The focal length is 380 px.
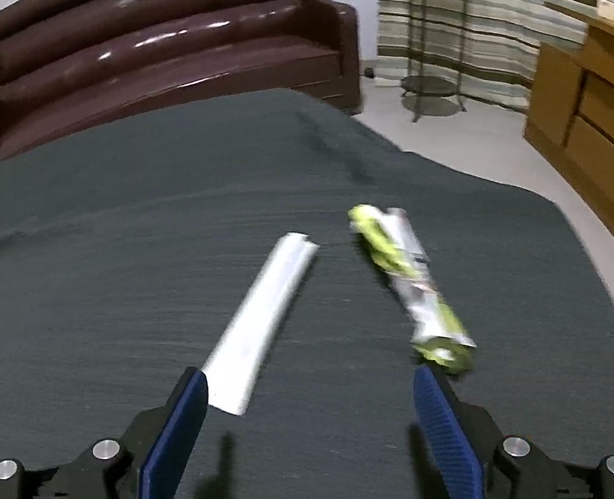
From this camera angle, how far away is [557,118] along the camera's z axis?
1.193m

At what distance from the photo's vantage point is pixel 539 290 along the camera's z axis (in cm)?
17.0

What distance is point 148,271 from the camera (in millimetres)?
201

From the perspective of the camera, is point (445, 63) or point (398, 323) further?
point (445, 63)

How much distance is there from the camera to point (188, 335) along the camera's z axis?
16.8 cm

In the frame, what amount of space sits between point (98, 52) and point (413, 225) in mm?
1942

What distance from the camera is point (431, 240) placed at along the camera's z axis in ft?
0.662

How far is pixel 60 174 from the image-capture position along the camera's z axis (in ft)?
1.141

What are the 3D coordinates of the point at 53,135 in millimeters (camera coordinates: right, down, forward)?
(-1016, -480, 1227)

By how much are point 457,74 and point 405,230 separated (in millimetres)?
1891

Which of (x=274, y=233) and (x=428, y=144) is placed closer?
(x=274, y=233)

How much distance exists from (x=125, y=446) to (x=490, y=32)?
205.3 cm

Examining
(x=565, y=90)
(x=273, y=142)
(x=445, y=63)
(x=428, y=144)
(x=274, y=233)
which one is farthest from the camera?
(x=445, y=63)

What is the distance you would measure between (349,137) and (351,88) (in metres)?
1.394

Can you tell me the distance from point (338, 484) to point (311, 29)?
1.899 meters

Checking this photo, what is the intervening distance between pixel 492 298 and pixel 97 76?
1948 millimetres

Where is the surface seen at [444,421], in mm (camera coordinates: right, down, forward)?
(35, 44, 85)

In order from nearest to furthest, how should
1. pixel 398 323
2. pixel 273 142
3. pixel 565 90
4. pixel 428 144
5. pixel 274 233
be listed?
1. pixel 398 323
2. pixel 274 233
3. pixel 273 142
4. pixel 565 90
5. pixel 428 144

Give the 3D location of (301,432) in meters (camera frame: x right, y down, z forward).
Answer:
(-0.002, 0.069, 0.132)

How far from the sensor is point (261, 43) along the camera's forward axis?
1.638 metres

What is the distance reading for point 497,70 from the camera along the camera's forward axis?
63.57 inches

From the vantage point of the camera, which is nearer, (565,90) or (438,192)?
(438,192)

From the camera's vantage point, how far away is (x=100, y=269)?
20.6 centimetres
